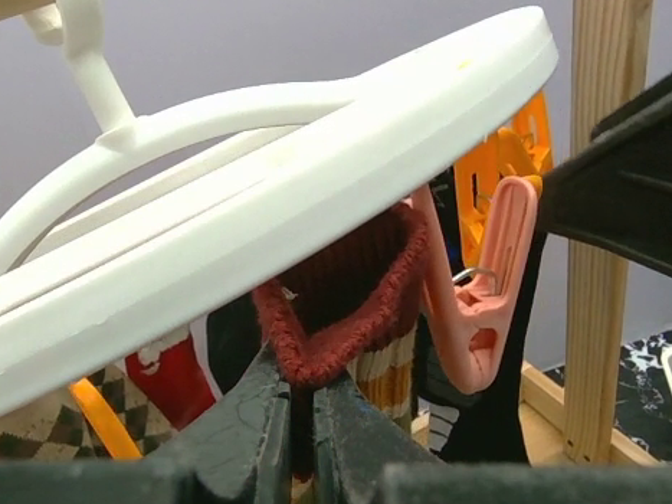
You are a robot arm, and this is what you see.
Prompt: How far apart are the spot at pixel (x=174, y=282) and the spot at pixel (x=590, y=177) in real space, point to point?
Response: Roughly 0.129 meters in a straight line.

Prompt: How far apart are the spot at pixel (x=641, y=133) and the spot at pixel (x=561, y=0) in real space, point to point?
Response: Roughly 0.480 meters in a straight line.

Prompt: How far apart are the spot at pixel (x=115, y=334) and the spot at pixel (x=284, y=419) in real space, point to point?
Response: Roughly 0.036 meters in a straight line.

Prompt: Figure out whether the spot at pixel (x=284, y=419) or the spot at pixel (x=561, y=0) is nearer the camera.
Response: Looks like the spot at pixel (x=284, y=419).

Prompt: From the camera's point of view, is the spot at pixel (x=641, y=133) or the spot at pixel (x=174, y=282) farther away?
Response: It would be the spot at pixel (x=641, y=133).

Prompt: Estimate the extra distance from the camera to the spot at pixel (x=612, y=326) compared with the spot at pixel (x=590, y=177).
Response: Estimated 0.312 meters.

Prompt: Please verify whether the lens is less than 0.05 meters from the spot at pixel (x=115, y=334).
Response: no

